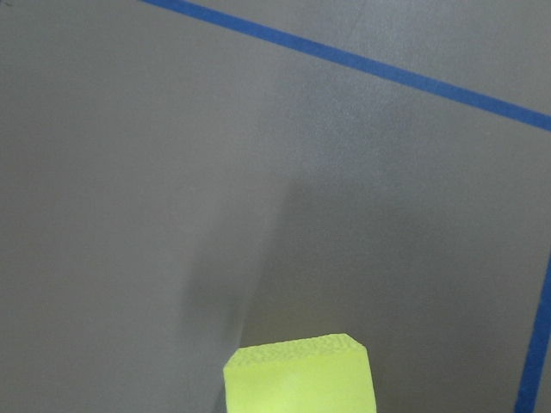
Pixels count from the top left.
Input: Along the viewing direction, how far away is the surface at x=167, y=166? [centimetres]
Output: Maybe 24.6cm.
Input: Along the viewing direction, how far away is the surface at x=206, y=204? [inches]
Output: The surface at x=206, y=204 sits about 9.5in away.
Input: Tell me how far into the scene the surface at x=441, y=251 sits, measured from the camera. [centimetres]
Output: Its depth is about 23.2cm.
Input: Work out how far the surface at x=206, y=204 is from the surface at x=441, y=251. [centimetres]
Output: My estimate is 14.2cm.
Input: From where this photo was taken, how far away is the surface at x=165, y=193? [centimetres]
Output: The depth is 24.3cm.
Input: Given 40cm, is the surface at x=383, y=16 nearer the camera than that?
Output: yes
